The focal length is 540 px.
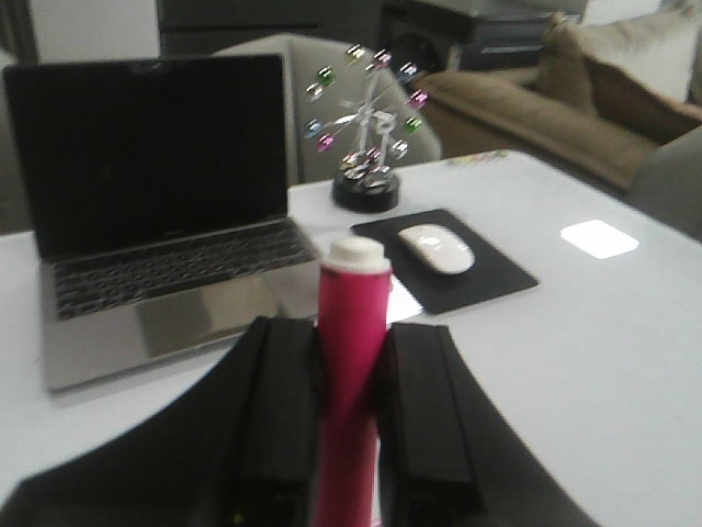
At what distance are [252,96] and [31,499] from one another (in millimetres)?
670

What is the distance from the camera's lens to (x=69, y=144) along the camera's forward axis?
60.8 cm

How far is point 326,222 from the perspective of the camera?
0.776 m

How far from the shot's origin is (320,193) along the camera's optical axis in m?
0.853

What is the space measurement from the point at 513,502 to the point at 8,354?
0.569 meters

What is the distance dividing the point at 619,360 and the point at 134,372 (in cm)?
47.8

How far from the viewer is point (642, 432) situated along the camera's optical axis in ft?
1.566

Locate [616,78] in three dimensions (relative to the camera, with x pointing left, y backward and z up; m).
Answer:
(-0.698, -1.428, 0.423)

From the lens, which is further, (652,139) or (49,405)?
(652,139)

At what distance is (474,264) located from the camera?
2.277ft

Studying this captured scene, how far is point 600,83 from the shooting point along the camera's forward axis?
58.80 inches

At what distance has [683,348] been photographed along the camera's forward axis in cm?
57.6

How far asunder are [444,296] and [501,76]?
1.596 metres

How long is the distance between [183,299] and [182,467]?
54.3 cm

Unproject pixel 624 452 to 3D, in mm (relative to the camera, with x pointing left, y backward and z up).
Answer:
(-230, -457, -180)

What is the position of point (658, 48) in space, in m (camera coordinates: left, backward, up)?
(-1.118, -1.976, 0.693)

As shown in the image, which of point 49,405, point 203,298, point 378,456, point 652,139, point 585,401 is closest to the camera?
point 378,456

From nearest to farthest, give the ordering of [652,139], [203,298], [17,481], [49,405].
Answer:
1. [17,481]
2. [49,405]
3. [203,298]
4. [652,139]

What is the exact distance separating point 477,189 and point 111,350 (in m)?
0.609

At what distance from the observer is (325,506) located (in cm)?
11.8

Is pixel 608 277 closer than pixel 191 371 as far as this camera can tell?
No

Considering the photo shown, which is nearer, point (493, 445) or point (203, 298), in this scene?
point (493, 445)

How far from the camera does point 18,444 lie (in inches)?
16.90
